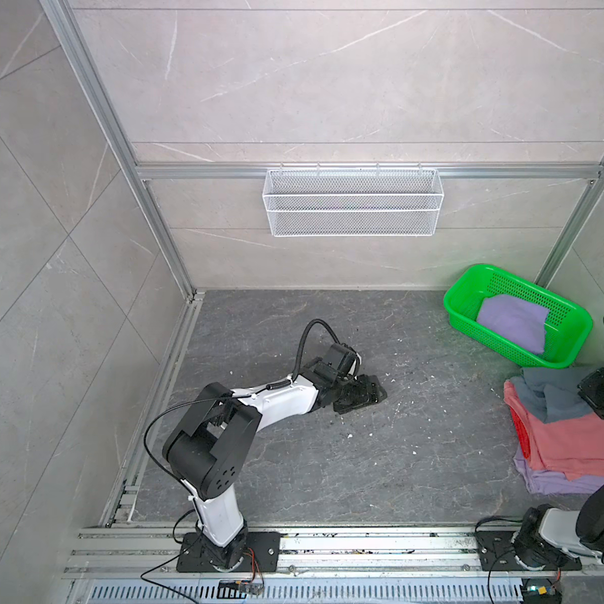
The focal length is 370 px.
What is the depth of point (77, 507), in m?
0.772
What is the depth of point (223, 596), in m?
0.732
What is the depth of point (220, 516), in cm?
58.6
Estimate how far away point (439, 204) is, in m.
0.884
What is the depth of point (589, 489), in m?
0.817
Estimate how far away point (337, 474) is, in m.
0.854
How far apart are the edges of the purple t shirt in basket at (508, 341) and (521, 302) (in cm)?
15.8
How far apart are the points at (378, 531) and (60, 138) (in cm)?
102.4
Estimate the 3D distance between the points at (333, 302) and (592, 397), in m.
0.740
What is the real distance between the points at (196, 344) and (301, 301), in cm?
34.6
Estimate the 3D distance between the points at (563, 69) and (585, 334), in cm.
64.4
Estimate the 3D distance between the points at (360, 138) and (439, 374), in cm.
64.5
